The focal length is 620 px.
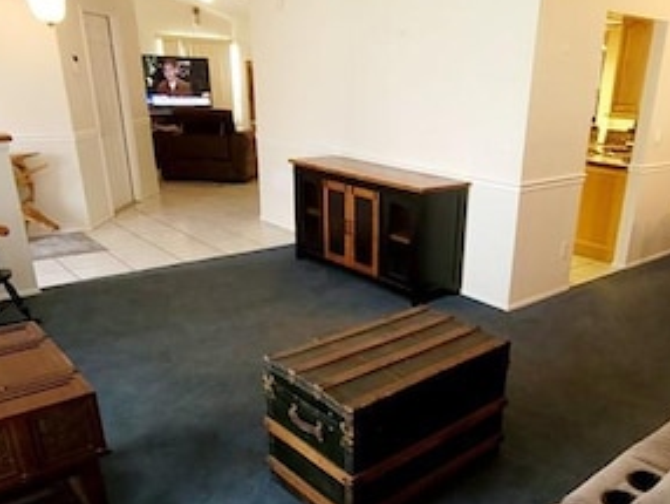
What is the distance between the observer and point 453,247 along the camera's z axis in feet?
14.7

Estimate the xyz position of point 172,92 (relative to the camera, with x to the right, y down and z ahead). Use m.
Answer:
(-2.63, -2.56, 11.54)

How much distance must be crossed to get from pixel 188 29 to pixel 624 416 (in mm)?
11193

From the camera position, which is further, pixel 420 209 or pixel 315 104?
pixel 315 104

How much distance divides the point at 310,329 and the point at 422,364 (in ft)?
6.09

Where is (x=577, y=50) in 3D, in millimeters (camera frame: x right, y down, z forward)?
(1611, -1279, 4073)

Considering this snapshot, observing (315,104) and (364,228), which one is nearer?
(364,228)

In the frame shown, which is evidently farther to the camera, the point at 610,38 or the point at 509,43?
the point at 610,38

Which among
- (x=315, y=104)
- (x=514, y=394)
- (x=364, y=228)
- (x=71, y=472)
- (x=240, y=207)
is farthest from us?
(x=240, y=207)

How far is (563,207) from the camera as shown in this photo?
4.42 m

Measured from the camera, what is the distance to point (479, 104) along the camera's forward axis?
4234 mm

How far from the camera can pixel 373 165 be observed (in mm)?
5139

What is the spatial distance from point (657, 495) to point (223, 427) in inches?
79.4

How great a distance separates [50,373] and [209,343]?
1745 mm

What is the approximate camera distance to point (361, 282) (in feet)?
15.9

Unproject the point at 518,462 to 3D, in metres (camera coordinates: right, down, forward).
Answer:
(0.82, 0.94, 2.52)

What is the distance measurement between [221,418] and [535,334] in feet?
6.83

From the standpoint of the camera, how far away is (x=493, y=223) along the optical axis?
4.25 m

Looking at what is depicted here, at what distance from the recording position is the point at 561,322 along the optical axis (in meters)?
4.06

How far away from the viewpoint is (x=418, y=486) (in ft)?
7.33

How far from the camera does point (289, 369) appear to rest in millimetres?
2218

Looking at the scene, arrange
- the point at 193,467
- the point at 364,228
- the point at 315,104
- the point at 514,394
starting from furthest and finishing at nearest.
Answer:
the point at 315,104 > the point at 364,228 > the point at 514,394 > the point at 193,467

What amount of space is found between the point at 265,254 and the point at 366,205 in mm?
1297
